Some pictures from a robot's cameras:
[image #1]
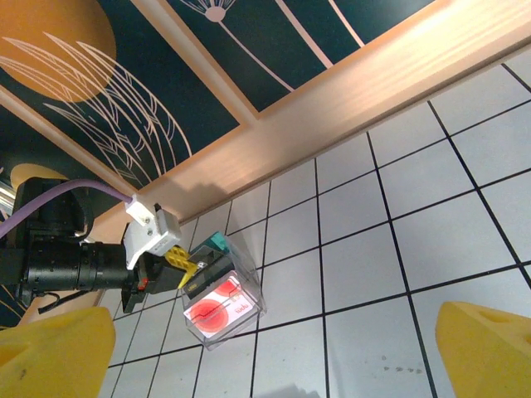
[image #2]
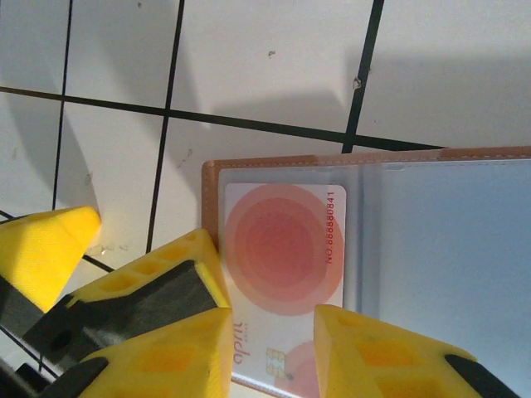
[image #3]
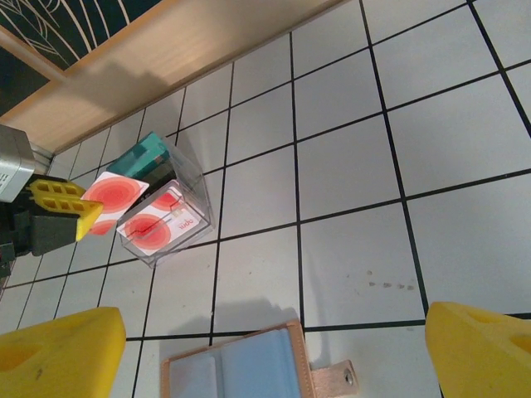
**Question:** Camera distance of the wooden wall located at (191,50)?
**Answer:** Roughly 53.7 centimeters

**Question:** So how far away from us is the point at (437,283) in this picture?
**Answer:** Roughly 24.0 centimeters

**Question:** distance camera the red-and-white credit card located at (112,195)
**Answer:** Roughly 32.3 centimeters

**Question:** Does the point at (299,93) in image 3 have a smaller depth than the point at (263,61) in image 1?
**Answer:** Yep

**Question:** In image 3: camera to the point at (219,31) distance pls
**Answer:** Roughly 50.6 centimeters

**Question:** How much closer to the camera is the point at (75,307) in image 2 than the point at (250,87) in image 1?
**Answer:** 46.0 centimeters

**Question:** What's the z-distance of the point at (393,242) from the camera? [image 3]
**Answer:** Roughly 27.0 centimeters

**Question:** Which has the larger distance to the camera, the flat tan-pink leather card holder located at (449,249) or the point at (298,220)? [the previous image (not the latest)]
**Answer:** The point at (298,220)

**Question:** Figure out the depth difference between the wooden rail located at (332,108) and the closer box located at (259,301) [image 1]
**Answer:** Roughly 11.6 centimeters

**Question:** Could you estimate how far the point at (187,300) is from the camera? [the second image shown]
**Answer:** Roughly 10.9 centimeters

